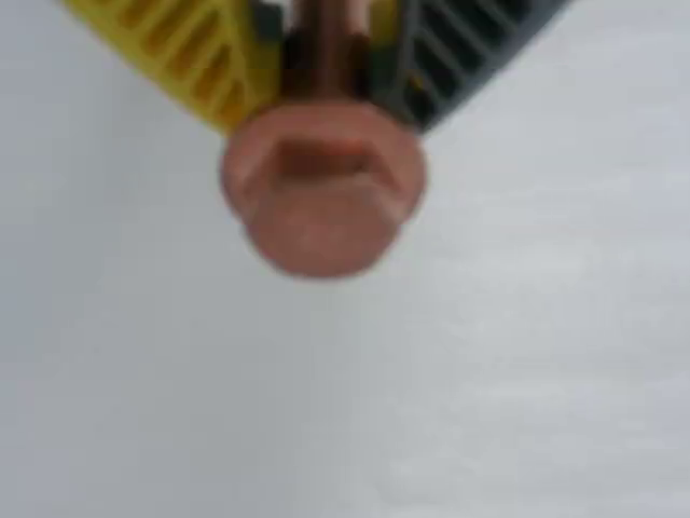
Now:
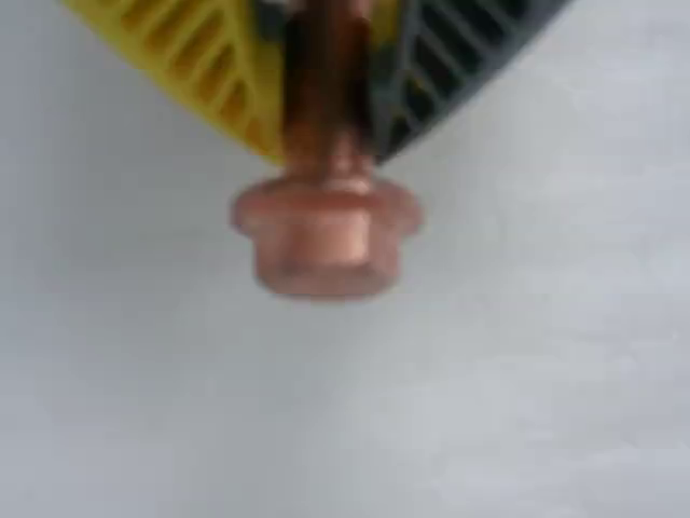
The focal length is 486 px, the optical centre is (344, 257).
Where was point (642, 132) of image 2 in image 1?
[634, 203]
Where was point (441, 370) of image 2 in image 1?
[466, 379]
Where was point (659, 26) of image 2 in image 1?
[655, 116]
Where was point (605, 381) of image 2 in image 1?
[591, 396]
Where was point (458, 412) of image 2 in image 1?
[477, 412]
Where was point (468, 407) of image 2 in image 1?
[485, 409]
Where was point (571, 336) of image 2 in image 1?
[568, 359]
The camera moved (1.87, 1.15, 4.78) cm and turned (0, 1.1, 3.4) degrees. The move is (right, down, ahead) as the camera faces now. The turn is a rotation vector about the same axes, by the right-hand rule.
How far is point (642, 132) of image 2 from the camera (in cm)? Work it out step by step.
In image 1: (634, 203)
Lens distortion: small
With the camera's turn undone = (634, 203) rotated by (0, -1.1, -3.4) degrees = (618, 187)
Disparity in y = 187 - 132 = 55 px
Pixels from centre = 187 - 257 = -70 px
Depth = (focal length · move down - pixels from centre · move ahead) / disparity = (486 · 1.15 - (-70) · 4.78) / 55 = (558.9 - (-334.6)) / 55 = 893.5 / 55 = 16.2 cm
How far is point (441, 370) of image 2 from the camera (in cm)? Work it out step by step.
In image 1: (466, 379)
Lens distortion: small
With the camera's turn undone = (466, 379) rotated by (0, -1.1, -3.4) degrees = (463, 371)
Disparity in x = 463 - 441 = 22 px
Pixels from centre = 463 - 344 = 119 px
Depth = (focal length · move right - pixels from centre · move ahead) / disparity = (486 · 1.87 - 119 · 4.78) / 22 = (908.82 - 568.82) / 22 = 340 / 22 = 15.5 cm
